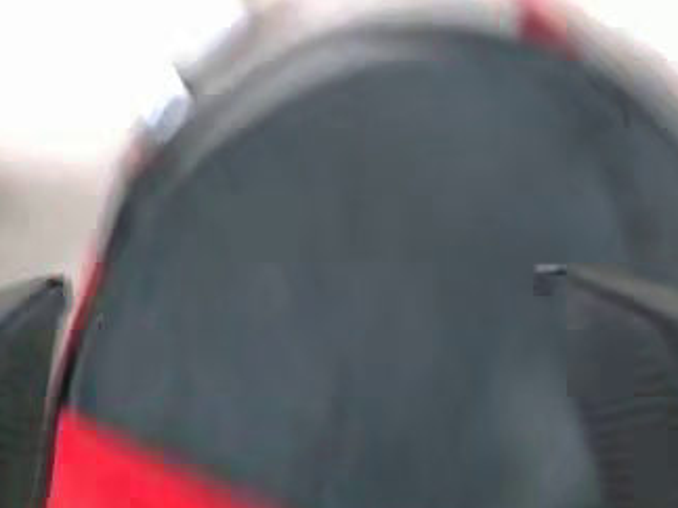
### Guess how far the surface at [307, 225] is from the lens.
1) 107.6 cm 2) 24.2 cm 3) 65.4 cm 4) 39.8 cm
2) 24.2 cm

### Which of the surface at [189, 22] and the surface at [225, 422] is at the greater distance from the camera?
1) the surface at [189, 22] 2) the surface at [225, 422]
1) the surface at [189, 22]

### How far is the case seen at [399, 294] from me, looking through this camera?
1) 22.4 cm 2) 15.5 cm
1) 22.4 cm

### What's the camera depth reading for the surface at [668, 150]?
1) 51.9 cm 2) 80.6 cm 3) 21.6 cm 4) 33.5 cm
3) 21.6 cm

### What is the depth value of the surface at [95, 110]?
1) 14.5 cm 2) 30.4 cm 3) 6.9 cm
2) 30.4 cm

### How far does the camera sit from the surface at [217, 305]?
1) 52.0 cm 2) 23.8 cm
2) 23.8 cm

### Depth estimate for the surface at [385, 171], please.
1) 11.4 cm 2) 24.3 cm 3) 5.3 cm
2) 24.3 cm

